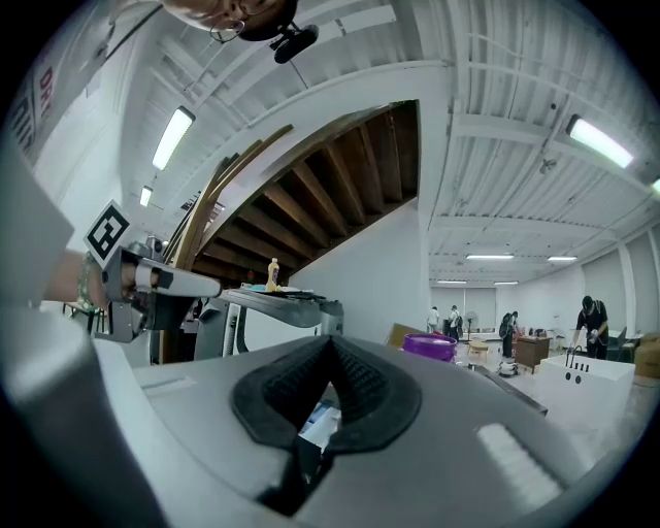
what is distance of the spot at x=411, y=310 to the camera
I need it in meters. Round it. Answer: about 1.56 meters
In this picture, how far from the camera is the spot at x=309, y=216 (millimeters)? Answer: about 1594 millimeters
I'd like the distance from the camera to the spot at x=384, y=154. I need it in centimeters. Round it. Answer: about 121 centimeters
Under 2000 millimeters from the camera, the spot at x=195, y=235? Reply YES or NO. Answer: YES
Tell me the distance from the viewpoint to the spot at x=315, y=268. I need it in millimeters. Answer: about 2068 millimeters
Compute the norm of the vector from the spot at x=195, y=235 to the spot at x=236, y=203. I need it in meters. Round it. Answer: about 0.57 meters
